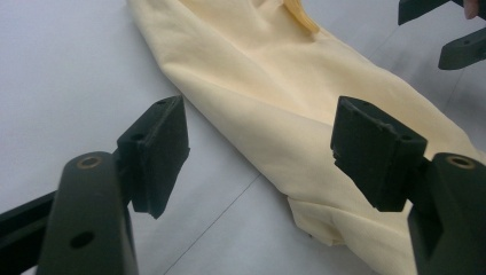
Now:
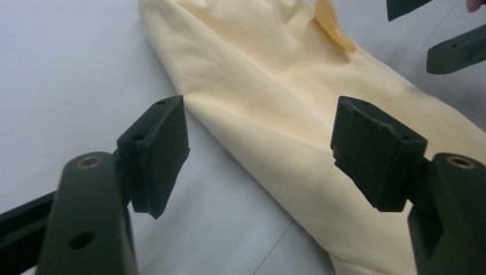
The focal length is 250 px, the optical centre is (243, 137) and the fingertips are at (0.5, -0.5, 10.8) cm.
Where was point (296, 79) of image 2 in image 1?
[266, 56]
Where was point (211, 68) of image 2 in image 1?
[187, 40]
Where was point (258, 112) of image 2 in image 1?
[230, 81]
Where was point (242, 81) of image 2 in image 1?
[213, 53]
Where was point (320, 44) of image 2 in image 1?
[288, 26]
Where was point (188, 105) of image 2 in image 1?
[166, 73]
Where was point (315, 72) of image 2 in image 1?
[283, 50]
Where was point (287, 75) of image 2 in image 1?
[258, 52]
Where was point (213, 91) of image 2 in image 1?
[188, 61]
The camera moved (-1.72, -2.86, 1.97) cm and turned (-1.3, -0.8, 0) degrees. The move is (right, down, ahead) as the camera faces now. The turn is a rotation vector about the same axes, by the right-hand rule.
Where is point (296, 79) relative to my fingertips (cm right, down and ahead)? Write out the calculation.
Match in image 1: (266, 56)
Lens distortion: small
Without the rotation = (266, 56) rotated by (1.3, 0.8, 0) degrees = (270, 50)
Parallax in y = 50 − 79 = -29 px
Pixels from centre = 50 − 137 = -87 px
Depth = (focal length × move down − pixels from centre × move ahead) / parallax = (250 × (-2.86) − (-87) × 1.97) / (-29) = (-715 − (-171.39)) / (-29) = -543.61 / (-29) = 18.7 cm
Right of the camera = (x − centre x) × depth / focal length = (296 − 243) × 18.7 / 250 = 4.0 cm
Down from the camera = (y − centre y) × depth / focal length = (79 − 137) × 18.7 / 250 = -4.3 cm
From the fingertips = (right, down, depth) − fingertips = (4.0, -4.3, 18.7) − (0.5, -0.5, 10.8) = (3.5, -3.8, 7.9) cm
Between the fingers? no
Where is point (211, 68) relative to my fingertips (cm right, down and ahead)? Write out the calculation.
Match in image 1: (187, 40)
Lens distortion: small
Without the rotation = (187, 40) rotated by (1.3, 0.8, 0) degrees = (190, 34)
Parallax in y = 34 − 68 = -34 px
Pixels from centre = 34 − 137 = -103 px
Depth = (focal length × move down − pixels from centre × move ahead) / parallax = (250 × (-2.86) − (-103) × 1.97) / (-34) = (-715 − (-202.91)) / (-34) = -512.09 / (-34) = 15.1 cm
Right of the camera = (x − centre x) × depth / focal length = (211 − 243) × 15.1 / 250 = -1.9 cm
Down from the camera = (y − centre y) × depth / focal length = (68 − 137) × 15.1 / 250 = -4.2 cm
From the fingertips = (right, down, depth) − fingertips = (-1.9, -4.2, 15.1) − (0.5, -0.5, 10.8) = (-2.4, -3.7, 4.3) cm
Between the fingers? no
